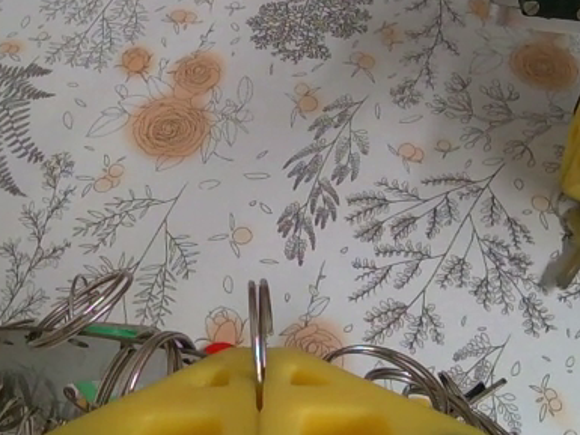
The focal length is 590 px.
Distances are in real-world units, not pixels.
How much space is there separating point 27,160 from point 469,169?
231 mm

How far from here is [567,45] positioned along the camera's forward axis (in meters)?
0.355

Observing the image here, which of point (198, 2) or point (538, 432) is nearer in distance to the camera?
point (538, 432)

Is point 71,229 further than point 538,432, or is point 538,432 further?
point 71,229

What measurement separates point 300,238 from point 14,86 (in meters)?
0.191

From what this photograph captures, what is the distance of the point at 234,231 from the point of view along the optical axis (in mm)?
285

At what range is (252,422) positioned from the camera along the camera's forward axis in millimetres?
71

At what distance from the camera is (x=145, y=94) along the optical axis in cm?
32.6

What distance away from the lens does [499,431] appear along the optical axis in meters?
0.244

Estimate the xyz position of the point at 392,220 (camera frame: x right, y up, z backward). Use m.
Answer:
(0.049, -0.001, -0.292)

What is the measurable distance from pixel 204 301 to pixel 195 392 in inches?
7.60

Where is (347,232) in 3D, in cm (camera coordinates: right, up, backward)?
(2.7, -0.7, -28.7)

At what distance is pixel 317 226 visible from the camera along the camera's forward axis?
0.289 metres

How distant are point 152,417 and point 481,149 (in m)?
0.276

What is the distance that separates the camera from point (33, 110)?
1.043ft

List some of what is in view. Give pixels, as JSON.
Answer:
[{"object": "keyring", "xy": [259, 319]}]

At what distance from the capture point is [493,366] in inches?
10.19

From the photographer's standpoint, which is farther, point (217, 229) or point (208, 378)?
point (217, 229)
